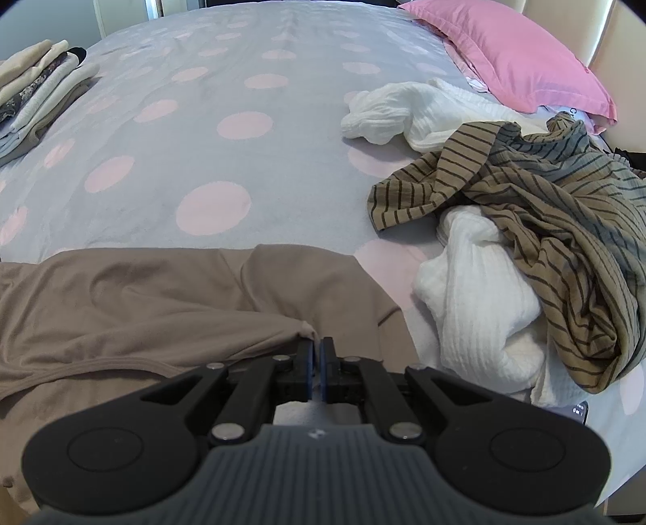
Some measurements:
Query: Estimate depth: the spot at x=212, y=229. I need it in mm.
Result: 260 millimeters
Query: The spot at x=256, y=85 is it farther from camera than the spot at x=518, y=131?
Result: yes
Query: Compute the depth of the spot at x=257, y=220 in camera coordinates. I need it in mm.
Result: 267 millimeters
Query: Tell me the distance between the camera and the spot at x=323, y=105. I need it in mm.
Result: 380 millimeters
